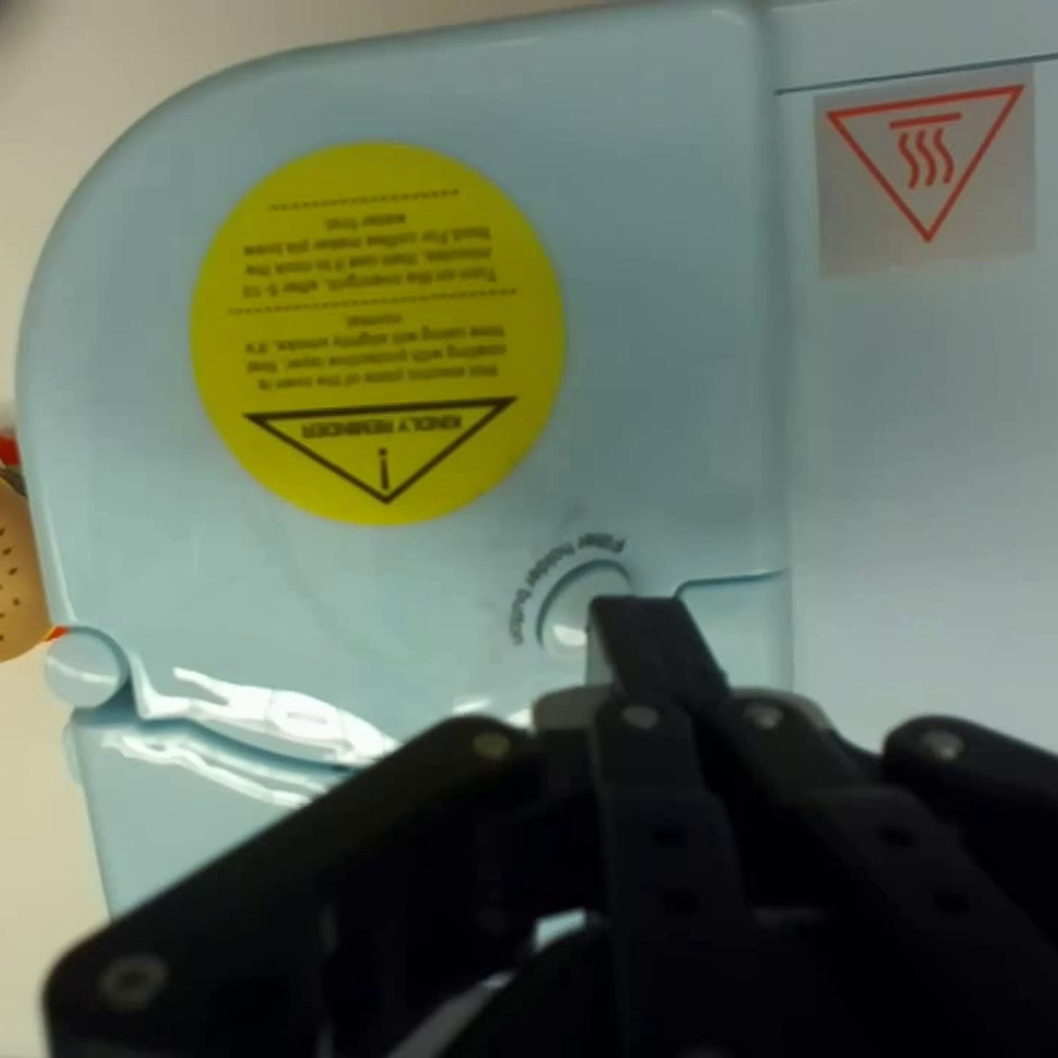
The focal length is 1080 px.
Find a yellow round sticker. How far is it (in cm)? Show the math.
Position in the image: (373, 328)
Edge pixels: (376, 144), (376, 523)
Size in the image = 523 − 144 = 379 px
Real size ≈ 6.4 cm
Distance from the camera = focal length × real size / size in the image = 1080 × 6.4 / 379 = 18.2 cm
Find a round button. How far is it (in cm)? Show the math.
Position in the image: (563, 637)
Edge pixels: (547, 649), (612, 563)
Size in the image = √((612 − 547)² + (649 − 563)²) = 108 px
Real size ≈ 1.9 cm
Distance from the camera = focal length × real size / size in the image = 1080 × 1.9 / 108 = 19.0 cm
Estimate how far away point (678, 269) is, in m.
0.18
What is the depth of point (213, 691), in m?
0.20
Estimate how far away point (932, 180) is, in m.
0.18
